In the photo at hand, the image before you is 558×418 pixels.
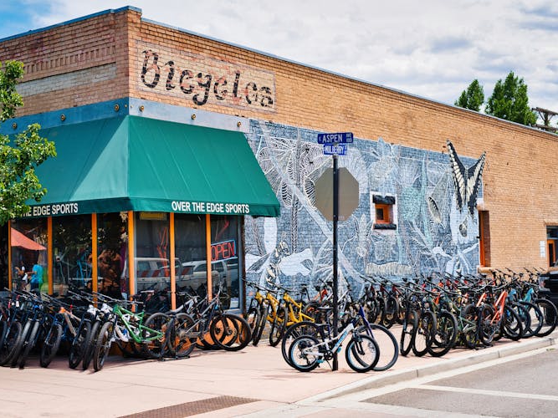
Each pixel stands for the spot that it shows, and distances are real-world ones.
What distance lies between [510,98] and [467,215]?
3320 centimetres

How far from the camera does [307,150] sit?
18.1 metres

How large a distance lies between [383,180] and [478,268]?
226 inches

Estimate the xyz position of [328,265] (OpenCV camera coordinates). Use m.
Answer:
(1.18, 1.35, 18.42)

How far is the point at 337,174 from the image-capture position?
11.4 m

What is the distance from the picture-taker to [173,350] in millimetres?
12972

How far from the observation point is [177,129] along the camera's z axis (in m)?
14.6

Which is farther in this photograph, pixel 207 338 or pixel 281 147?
pixel 281 147

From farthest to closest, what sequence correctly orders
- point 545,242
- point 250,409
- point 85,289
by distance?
point 545,242 → point 85,289 → point 250,409

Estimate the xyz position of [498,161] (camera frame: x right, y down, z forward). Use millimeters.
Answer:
(7494, -1616, 26206)

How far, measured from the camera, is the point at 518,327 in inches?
568

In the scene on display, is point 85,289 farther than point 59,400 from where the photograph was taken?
Yes

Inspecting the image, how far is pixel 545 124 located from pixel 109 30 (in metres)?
37.7

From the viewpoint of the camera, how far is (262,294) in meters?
16.3

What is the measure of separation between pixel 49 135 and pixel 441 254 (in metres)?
12.3

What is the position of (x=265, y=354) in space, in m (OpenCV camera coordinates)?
(-0.24, 2.58, 13.56)

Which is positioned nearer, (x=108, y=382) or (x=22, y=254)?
(x=108, y=382)

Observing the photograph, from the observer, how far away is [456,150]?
23.9 metres

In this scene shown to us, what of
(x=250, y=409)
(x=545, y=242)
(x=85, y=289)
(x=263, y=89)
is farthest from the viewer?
(x=545, y=242)

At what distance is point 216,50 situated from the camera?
1581cm

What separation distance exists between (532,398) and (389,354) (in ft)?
9.62

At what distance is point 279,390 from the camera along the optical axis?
977cm

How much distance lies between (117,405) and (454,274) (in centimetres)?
1592
